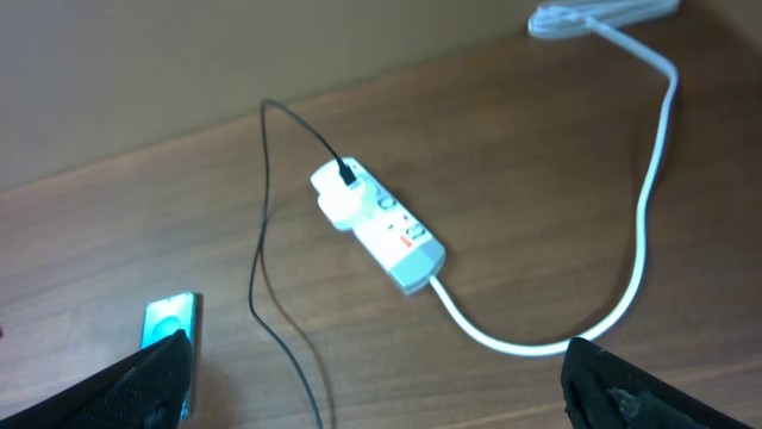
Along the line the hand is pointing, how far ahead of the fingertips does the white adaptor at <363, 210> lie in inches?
13.5

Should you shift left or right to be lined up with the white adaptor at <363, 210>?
left

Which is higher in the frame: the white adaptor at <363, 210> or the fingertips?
the white adaptor at <363, 210>

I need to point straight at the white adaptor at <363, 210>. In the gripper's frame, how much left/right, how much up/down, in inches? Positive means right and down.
-0.7, 4.5

